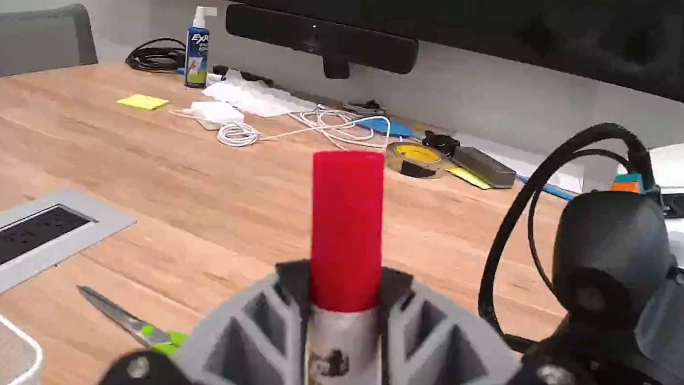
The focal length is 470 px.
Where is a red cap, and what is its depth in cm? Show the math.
Position in the image: (345, 261)
Endpoints: (312, 230), (381, 232)
Size in the image = sqrt((381 - 312)^2 + (232 - 230)^2) = 69 px
Physical size ≈ 1.5 cm
Distance = focal length * physical size / size in the image = 470 * 1.5 / 69 = 10.2 cm
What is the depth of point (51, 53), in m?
1.077
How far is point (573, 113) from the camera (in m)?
1.021
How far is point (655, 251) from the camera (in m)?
0.143
